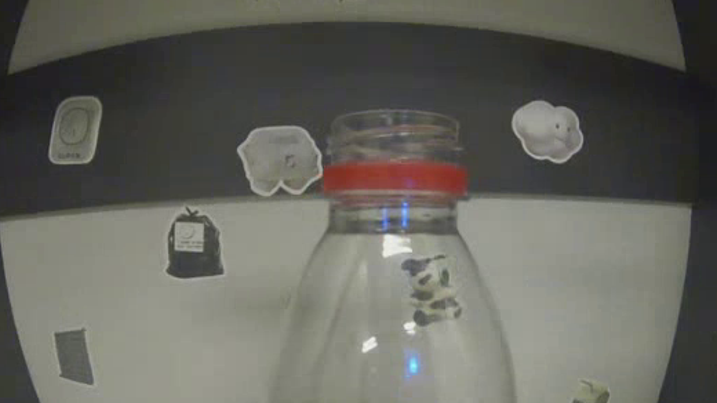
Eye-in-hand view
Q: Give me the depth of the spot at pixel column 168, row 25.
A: Close to 0.229 meters.
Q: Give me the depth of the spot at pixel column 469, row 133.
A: Close to 0.249 meters.
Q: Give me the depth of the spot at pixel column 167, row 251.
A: Close to 0.243 meters.
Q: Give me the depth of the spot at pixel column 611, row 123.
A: Close to 0.252 meters.
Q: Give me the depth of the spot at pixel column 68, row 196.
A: Close to 0.233 meters.
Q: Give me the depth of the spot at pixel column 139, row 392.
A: Close to 0.249 meters.
